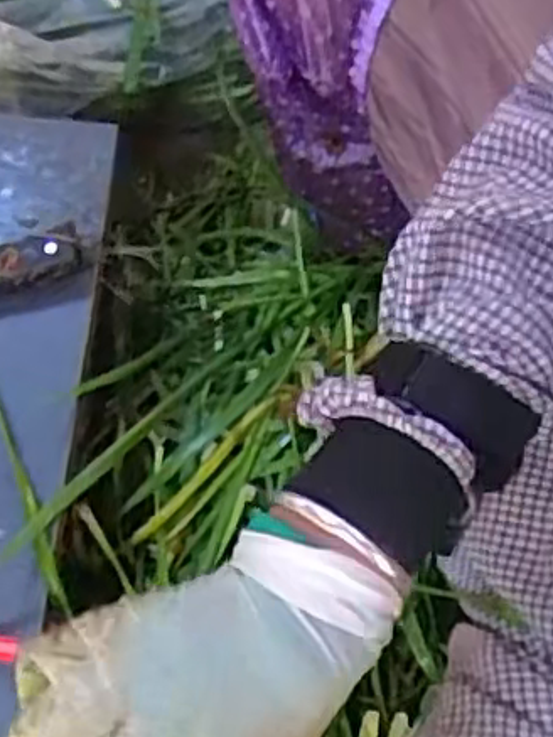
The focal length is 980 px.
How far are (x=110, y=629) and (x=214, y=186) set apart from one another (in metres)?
0.681

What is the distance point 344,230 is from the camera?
29.18 inches

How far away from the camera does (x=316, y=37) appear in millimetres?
561

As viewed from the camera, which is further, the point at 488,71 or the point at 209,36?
the point at 209,36

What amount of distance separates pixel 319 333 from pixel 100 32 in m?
0.340

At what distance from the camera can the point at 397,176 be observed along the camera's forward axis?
573 mm

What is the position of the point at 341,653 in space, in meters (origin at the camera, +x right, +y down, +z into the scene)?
(0.023, 0.098, 0.343)

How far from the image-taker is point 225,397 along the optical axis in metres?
0.674

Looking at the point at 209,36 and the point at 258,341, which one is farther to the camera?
the point at 209,36

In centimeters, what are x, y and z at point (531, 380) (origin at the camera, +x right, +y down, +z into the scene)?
(9.7, 0.4, 36.8)

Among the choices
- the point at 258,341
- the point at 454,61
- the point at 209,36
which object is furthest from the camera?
the point at 209,36

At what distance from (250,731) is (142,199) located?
0.758 metres

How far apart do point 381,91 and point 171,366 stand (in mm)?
264

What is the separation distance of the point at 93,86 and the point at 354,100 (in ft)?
1.019

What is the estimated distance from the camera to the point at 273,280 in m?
0.718

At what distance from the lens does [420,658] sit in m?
0.593

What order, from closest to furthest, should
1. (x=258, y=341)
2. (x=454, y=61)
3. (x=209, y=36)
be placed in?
(x=454, y=61)
(x=258, y=341)
(x=209, y=36)

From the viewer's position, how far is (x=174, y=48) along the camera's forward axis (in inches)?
32.36

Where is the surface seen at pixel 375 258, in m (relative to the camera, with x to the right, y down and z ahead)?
(0.074, -0.082, 0.727)

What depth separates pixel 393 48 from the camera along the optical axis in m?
0.530

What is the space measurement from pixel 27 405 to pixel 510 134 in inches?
13.37

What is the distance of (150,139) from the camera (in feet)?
3.259
